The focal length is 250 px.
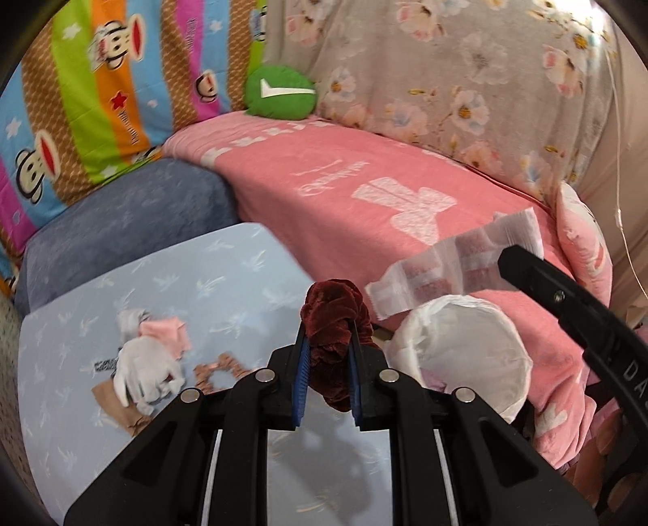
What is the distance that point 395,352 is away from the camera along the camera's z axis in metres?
0.336

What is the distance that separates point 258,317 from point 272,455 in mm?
195

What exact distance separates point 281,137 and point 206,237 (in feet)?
1.730

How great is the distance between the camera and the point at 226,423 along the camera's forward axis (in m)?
0.055

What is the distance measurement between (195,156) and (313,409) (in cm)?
81.8

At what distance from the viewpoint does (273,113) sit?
996 mm

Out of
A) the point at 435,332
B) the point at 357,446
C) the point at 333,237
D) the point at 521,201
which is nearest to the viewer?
the point at 357,446

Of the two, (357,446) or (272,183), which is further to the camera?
(272,183)

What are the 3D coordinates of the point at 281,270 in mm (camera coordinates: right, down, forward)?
(-82, 9, 422)

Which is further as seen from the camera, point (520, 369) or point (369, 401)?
point (520, 369)

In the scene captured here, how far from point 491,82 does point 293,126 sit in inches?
32.07

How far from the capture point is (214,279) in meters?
0.385

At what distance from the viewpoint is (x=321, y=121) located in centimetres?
106.3

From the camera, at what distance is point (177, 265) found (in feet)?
1.287

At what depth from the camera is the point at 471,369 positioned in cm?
44.3

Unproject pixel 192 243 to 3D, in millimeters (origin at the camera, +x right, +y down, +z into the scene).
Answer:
(-271, -43, 439)

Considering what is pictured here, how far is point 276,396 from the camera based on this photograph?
0.073 metres

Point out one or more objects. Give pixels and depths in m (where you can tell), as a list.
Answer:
- white glove [141, 368]: 0.221 m
- white wipe [454, 263]
- pink bed [344, 177]: 0.614 m
- dark red velvet scrunchie [334, 319]: 0.108 m
- pink scrap [164, 332]: 0.275 m
- white-lined trash bin [457, 357]: 0.472 m
